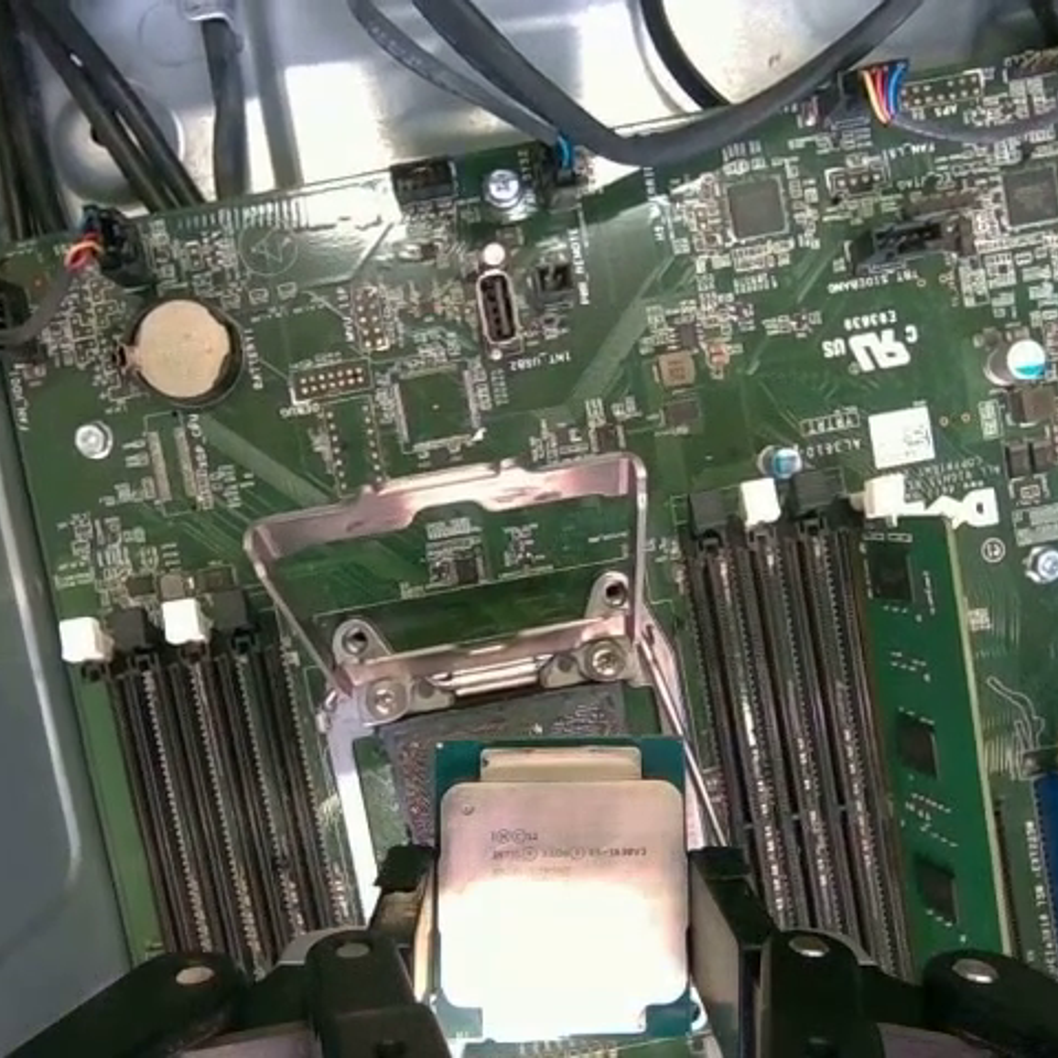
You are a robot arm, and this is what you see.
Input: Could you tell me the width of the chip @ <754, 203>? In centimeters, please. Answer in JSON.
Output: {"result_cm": 1.1}
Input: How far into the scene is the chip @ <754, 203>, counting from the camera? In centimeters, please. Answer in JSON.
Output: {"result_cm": 18.3}
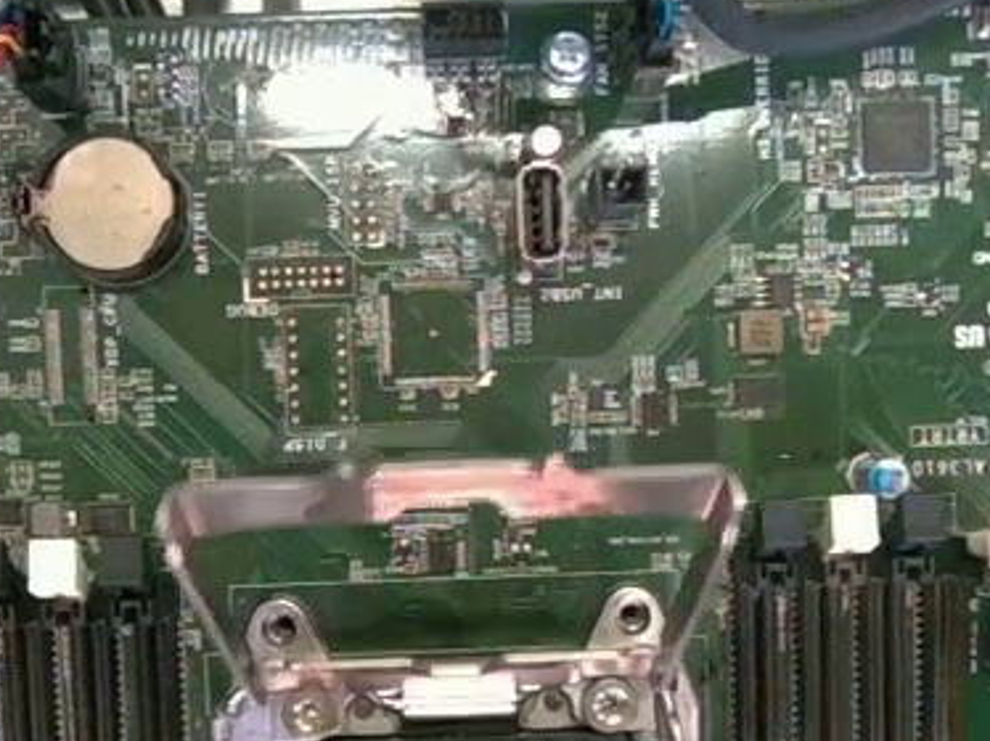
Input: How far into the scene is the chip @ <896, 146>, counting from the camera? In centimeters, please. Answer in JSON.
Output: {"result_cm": 16.4}
